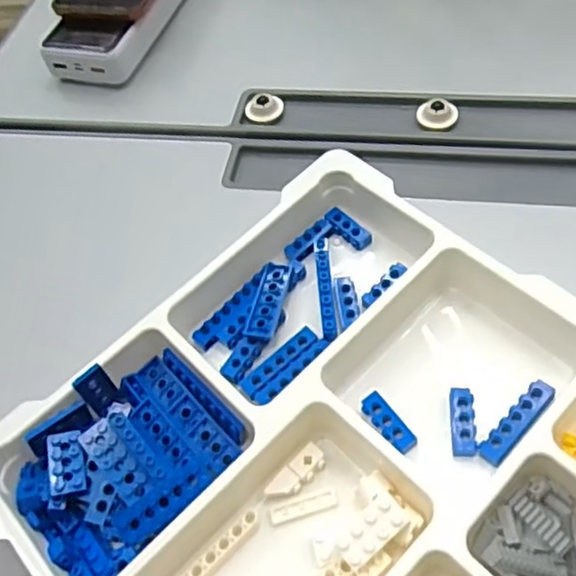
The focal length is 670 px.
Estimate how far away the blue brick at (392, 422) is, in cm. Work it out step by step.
Endpoints: (364, 397), (411, 450)
True size ≈ 3.5 cm
Size in the image = √((411 - 364)² + (450 - 397)²) = 71 px
Depth = focal length · true size / size in the image = 670 · 3.5 / 71 = 33.0 cm
